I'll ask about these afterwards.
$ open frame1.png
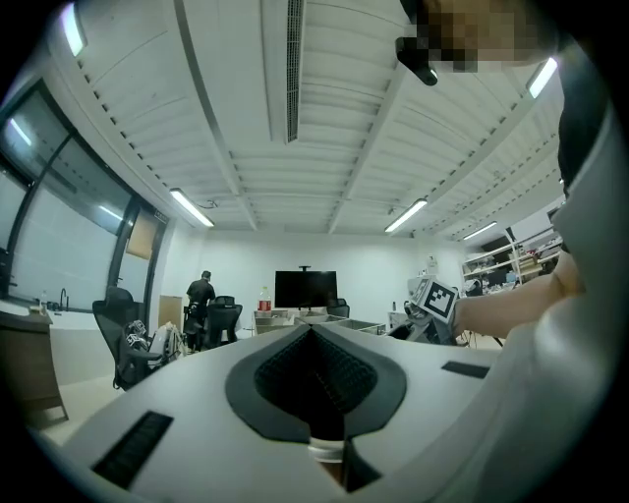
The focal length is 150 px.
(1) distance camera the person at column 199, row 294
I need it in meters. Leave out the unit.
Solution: 2.19
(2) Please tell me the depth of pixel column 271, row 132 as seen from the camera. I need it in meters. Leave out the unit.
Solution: 1.19
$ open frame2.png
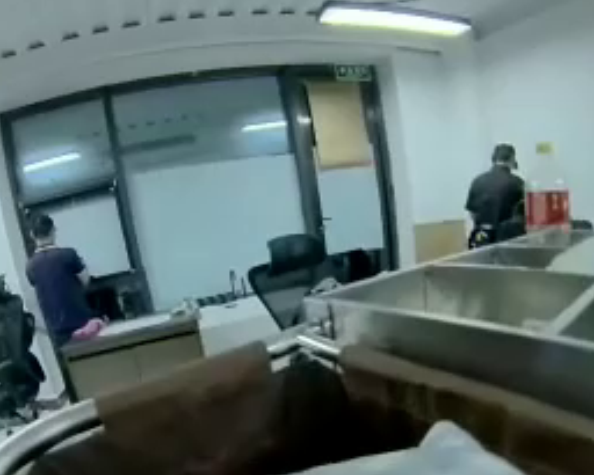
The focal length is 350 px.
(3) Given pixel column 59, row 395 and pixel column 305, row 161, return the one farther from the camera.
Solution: pixel column 305, row 161
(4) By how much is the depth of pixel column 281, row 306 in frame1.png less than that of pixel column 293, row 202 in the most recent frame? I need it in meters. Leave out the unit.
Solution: 0.72
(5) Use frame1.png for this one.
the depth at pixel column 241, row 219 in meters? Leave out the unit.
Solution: 3.24
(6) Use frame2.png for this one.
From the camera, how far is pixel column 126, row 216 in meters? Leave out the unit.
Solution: 2.88
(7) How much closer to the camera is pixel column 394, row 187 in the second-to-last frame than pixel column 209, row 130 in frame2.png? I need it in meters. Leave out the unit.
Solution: 0.87
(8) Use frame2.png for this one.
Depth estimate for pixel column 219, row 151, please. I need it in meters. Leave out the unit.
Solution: 3.20
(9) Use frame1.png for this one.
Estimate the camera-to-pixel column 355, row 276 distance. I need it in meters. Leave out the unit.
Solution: 3.34
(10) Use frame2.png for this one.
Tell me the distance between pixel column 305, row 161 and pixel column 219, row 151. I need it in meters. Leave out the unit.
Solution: 0.79
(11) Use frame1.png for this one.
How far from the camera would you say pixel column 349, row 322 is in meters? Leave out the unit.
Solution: 0.63
